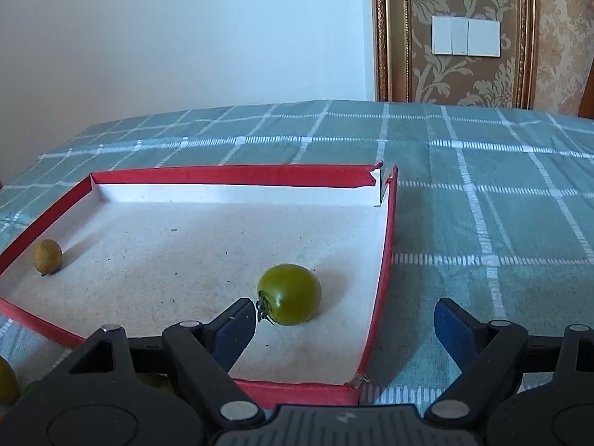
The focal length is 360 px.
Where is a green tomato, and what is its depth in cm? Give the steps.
Location: (292, 293)
Endpoints: (257, 294), (322, 296)
Size in pixels = √((322 − 257)² + (296 − 294)²) = 65 px
Physical size ≈ 3.5 cm
Depth = focal length × physical size / size in pixels = 360 × 3.5 / 65 = 19.4 cm
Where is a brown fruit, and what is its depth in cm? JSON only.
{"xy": [46, 257], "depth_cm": 22.5}
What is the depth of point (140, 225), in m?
0.29
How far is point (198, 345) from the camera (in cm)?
7.9
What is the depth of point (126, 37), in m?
0.68
